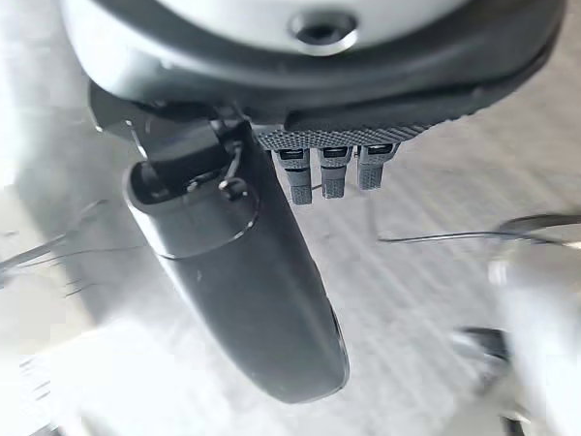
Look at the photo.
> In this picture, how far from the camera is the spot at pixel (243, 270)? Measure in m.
about 0.067 meters
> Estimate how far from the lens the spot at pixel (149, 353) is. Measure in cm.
about 132.5 centimeters
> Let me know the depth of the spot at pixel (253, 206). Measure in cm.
about 6.3 centimeters
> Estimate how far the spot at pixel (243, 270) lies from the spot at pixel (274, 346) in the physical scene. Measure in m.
about 0.026 meters
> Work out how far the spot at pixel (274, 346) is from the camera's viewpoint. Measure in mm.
about 78 millimeters
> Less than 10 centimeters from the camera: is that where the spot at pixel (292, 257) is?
yep
